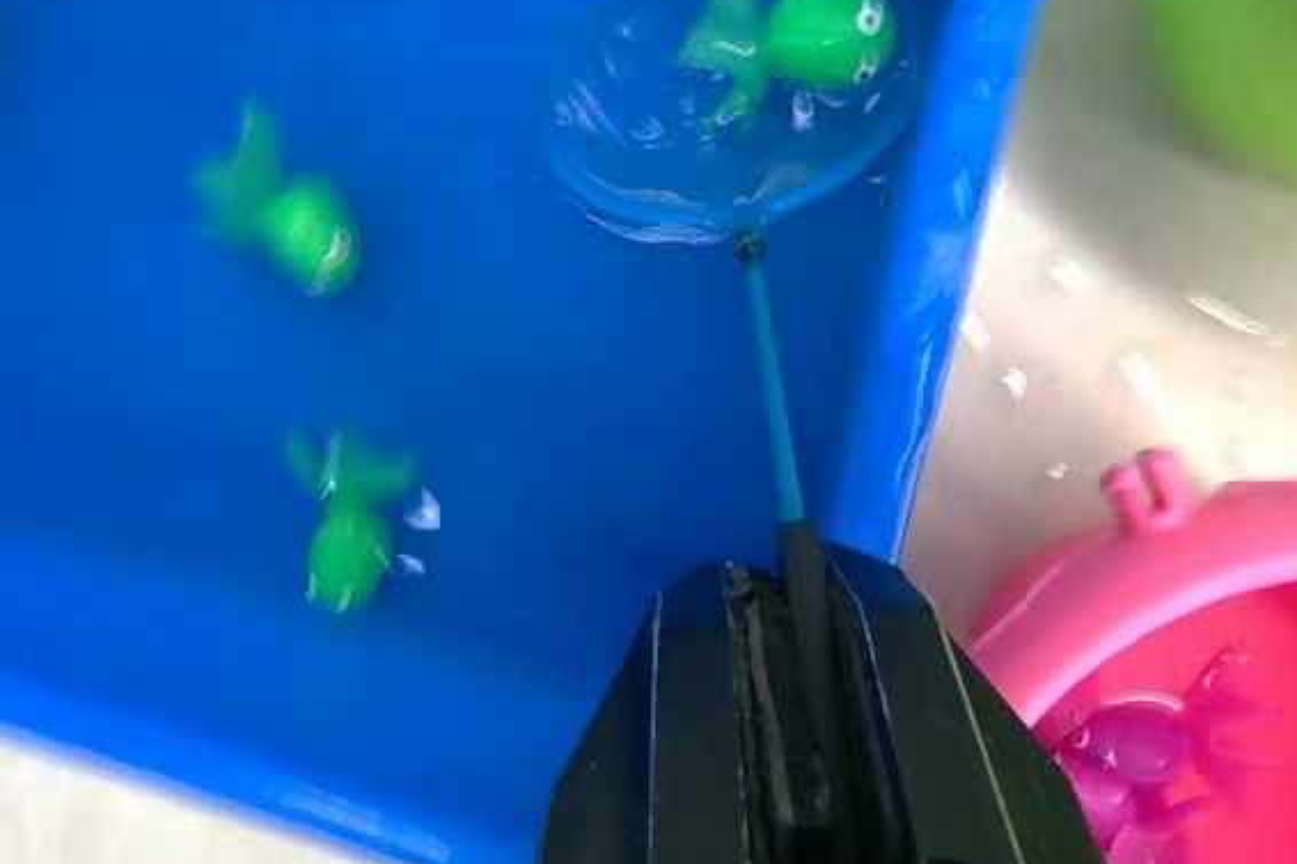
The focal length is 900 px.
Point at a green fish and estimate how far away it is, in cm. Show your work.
Position in the image: (821, 30)
Opposite edges: (684, 46), (894, 46)
Apparent span = 894 - 684 = 210 px
Physical span ~ 3.7 cm
Distance from the camera = focal length * physical span / apparent span = 900 * 3.7 / 210 = 15.9 cm
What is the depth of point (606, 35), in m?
0.16
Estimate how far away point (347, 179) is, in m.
0.18
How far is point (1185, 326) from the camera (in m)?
0.18
